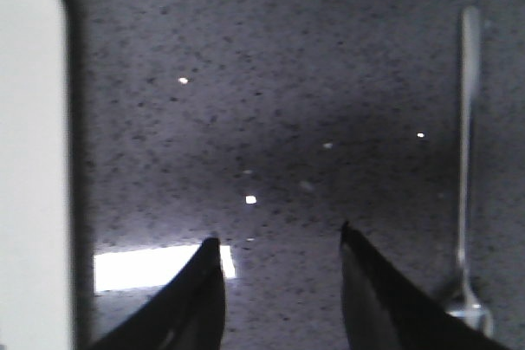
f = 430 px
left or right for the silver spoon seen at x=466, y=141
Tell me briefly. For alignment with the silver spoon seen at x=466, y=141, the direction of travel is right.
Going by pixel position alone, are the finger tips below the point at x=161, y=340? No.
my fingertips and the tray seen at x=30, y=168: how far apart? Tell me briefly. The distance from the fingertips to the tray seen at x=30, y=168 is 0.148 m.
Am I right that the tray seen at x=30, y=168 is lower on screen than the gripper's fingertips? No.
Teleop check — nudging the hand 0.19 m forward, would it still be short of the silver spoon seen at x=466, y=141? no
